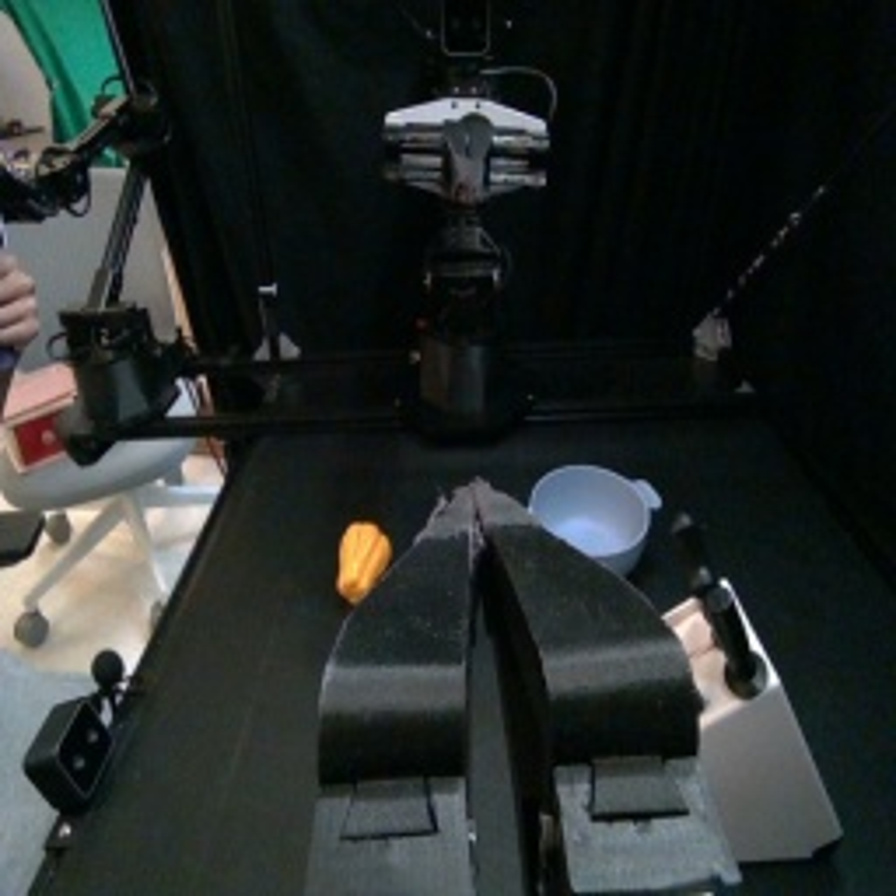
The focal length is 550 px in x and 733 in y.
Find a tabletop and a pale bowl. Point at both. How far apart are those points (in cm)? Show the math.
Tabletop: pixel (299, 666), depth: about 49.2 cm
Pale bowl: pixel (589, 516), depth: about 61.3 cm
Difference in the image plane: about 30.4 cm
Depth difference = 61.3 - 49.2 = 12.1 cm
Straight-line distance = sqrt(difference in the image plane^2 + depth difference^2) = sqrt(30.4^2 + 12.1^2) = 32.7 cm
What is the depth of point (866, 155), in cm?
59.6
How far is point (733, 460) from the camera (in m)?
0.728
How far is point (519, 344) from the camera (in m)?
0.929
